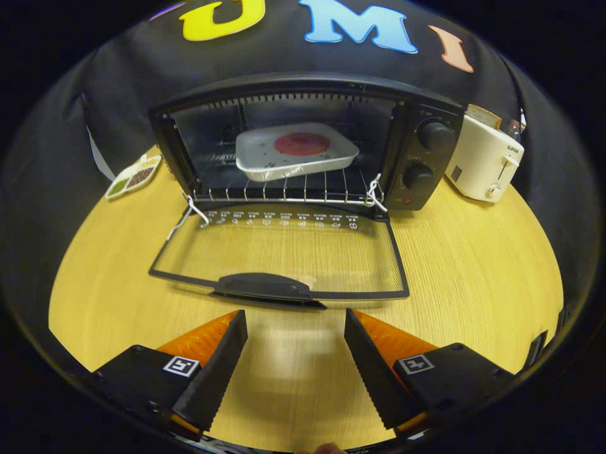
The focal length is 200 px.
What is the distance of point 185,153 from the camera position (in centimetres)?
20.6

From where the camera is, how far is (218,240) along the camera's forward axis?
235 millimetres

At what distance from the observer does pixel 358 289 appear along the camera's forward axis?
0.186 metres

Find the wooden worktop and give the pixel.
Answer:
[476,277]

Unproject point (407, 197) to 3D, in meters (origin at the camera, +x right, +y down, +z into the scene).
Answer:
(0.129, -0.043, 0.226)

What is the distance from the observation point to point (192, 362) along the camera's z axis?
62 mm

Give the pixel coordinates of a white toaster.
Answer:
[481,161]

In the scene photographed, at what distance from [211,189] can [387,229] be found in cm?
24.2

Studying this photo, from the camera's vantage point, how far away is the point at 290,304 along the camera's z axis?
0.180 m

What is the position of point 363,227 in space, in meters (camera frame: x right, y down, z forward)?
(0.077, 0.000, 0.252)

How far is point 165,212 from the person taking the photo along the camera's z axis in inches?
11.06

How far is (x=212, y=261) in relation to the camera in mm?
211

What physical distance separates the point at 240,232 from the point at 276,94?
0.604 ft

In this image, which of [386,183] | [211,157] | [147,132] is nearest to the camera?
[386,183]

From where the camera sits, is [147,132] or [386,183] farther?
[147,132]

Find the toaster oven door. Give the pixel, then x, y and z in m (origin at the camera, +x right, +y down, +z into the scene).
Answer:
[280,255], at (-0.024, 0.036, 0.219)

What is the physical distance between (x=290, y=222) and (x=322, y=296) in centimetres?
12.4

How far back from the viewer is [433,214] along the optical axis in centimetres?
27.5

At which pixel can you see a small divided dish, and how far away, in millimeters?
(134,176), 354 millimeters

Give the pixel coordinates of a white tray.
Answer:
(297,152)

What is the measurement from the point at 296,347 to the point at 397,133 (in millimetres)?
247
